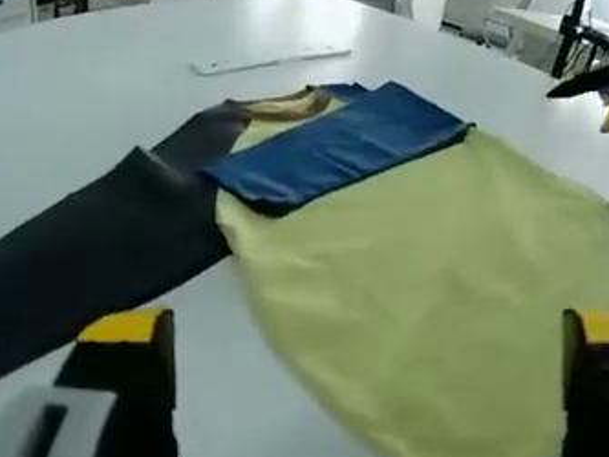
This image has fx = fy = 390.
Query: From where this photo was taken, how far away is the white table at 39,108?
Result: 387 mm
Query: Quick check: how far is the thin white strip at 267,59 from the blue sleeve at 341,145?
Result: 280 mm
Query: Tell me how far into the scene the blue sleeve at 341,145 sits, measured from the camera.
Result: 371 mm
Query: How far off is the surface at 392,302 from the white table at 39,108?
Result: 458 mm
